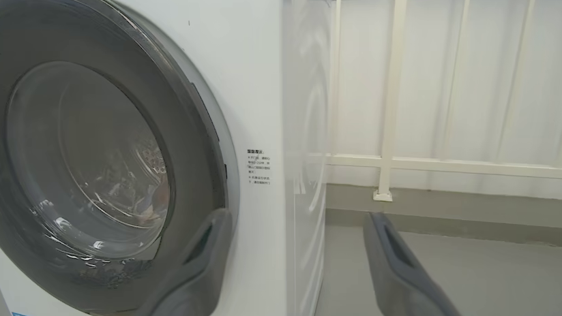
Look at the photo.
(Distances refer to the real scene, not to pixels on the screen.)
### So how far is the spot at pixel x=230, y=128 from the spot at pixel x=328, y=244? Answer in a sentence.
The 3D distance between the spot at pixel x=230, y=128 and the spot at pixel x=328, y=244 comes to 78.0cm.

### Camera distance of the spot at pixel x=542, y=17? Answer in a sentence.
The spot at pixel x=542, y=17 appears at a camera distance of 100.8cm.

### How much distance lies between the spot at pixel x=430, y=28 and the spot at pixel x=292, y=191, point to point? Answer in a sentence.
The vector from the spot at pixel x=430, y=28 to the spot at pixel x=292, y=191 has a length of 91.8cm.

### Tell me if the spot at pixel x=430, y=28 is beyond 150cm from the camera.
No.

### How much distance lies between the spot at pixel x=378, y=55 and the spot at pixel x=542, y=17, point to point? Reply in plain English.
Straight-line distance, the spot at pixel x=378, y=55 to the spot at pixel x=542, y=17: 50.9cm.

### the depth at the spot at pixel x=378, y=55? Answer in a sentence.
The estimated depth of the spot at pixel x=378, y=55 from the camera is 109.9cm.

